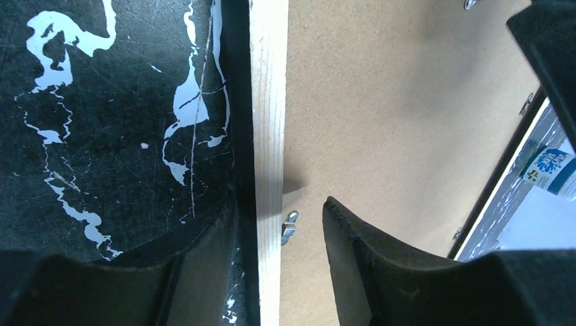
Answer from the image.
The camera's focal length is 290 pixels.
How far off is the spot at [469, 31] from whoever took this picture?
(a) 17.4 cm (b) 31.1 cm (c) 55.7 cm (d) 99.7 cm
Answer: a
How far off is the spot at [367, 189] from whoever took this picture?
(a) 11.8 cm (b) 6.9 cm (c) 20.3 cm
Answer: c
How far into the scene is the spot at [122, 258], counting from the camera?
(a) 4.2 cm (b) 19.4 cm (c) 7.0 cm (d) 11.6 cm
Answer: c
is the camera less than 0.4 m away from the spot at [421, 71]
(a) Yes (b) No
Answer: a
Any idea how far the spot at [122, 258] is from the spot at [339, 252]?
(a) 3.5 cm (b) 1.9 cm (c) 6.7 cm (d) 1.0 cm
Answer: c
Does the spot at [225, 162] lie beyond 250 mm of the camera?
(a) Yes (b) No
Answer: b
